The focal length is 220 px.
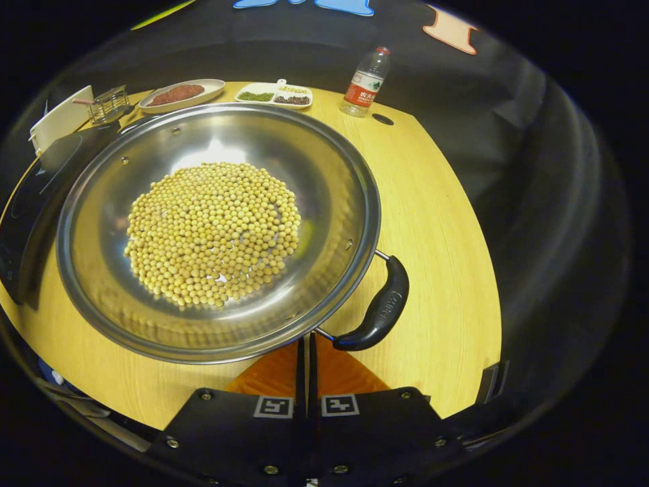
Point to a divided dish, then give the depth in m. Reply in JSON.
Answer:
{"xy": [274, 95], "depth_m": 0.353}

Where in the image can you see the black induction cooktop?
(20, 223)

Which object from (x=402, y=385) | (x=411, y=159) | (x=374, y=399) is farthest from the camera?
(x=411, y=159)

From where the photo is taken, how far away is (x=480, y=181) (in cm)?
58.6

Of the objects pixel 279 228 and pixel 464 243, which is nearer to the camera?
pixel 279 228

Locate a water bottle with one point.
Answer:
[365, 74]

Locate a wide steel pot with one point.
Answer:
[341,169]

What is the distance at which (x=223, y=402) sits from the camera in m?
0.06

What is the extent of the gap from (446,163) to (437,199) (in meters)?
0.17

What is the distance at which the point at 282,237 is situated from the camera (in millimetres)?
184

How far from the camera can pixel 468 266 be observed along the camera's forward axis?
253 millimetres

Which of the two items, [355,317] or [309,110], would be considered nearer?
[355,317]

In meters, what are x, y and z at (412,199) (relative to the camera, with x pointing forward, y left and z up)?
(0.285, -0.125, 0.070)

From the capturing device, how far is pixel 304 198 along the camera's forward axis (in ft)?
0.65

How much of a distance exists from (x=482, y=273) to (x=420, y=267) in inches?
5.06

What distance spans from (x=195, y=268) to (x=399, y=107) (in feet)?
2.26

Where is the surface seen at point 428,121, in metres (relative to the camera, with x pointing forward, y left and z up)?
(0.522, -0.336, 0.429)

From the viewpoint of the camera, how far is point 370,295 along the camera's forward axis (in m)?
0.19

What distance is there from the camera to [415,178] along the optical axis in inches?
12.46

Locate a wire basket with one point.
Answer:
[108, 105]

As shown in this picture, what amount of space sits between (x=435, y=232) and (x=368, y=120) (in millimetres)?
320

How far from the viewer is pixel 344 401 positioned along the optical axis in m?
0.06
